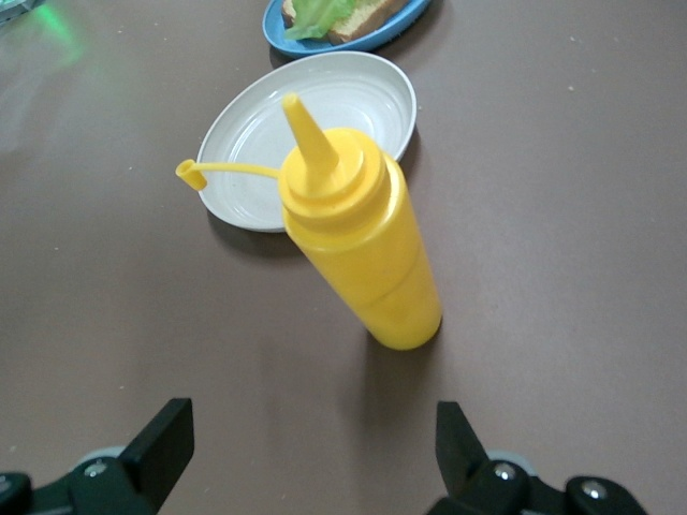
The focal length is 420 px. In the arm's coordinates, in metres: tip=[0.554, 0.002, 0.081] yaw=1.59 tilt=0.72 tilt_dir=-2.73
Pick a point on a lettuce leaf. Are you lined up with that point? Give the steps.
Lettuce leaf: at (320, 18)
Where the gripper would land, going straight down: (374, 437)
Error right in the picture ≈ -0.029 m
Error up in the picture ≈ 0.389 m
Picture right, in the arm's axes = (cos(yaw), sin(yaw)) = (cos(1.59), sin(1.59)) = (-0.019, 1.000)
Picture up, in the arm's axes = (-sin(yaw), cos(yaw)) = (-1.000, -0.019)
Move = error right × picture right + error up × picture up = -0.029 × (-0.019, 1.000) + 0.389 × (-1.000, -0.019) = (-0.388, -0.036) m
New position = tip + move = (0.554, 0.002) + (-0.388, -0.036) = (0.166, -0.034) m
Length of the move = √((-0.388)² + (-0.036)²) = 0.390 m
Lined up (within 0.02 m)? 0.390 ≥ 0.02, so no
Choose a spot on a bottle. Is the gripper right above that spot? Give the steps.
Bottle: at (347, 211)
Where the gripper would land, going straight down: (374, 437)
Error right in the picture ≈ 0.032 m (measured parallel to the ground, though from here the point appears left of the landing spot)
Error up in the picture ≈ 0.047 m
Picture right, in the arm's axes = (cos(yaw), sin(yaw)) = (cos(1.59), sin(1.59)) = (-0.019, 1.000)
Picture up, in the arm's axes = (-sin(yaw), cos(yaw)) = (-1.000, -0.019)
Move = error right × picture right + error up × picture up = 0.032 × (-0.019, 1.000) + 0.047 × (-1.000, -0.019) = (-0.048, 0.031) m
New position = tip + move = (0.554, 0.002) + (-0.048, 0.031) = (0.506, 0.033) m
Length of the move = √((-0.048)² + 0.031²) = 0.057 m
Lined up (within 0.02 m)? 0.057 ≥ 0.02, so no
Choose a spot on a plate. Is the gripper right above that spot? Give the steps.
Plate: at (356, 90)
Where the gripper would land, going straight down: (374, 437)
Error right in the picture ≈ 0.002 m
Error up in the picture ≈ 0.288 m
Picture right, in the arm's axes = (cos(yaw), sin(yaw)) = (cos(1.59), sin(1.59)) = (-0.019, 1.000)
Picture up, in the arm's axes = (-sin(yaw), cos(yaw)) = (-1.000, -0.019)
Move = error right × picture right + error up × picture up = 0.002 × (-0.019, 1.000) + 0.288 × (-1.000, -0.019) = (-0.288, -0.003) m
New position = tip + move = (0.554, 0.002) + (-0.288, -0.003) = (0.266, -0.001) m
Length of the move = √((-0.288)² + (-0.003)²) = 0.288 m
Lined up (within 0.02 m)? 0.288 ≥ 0.02, so no
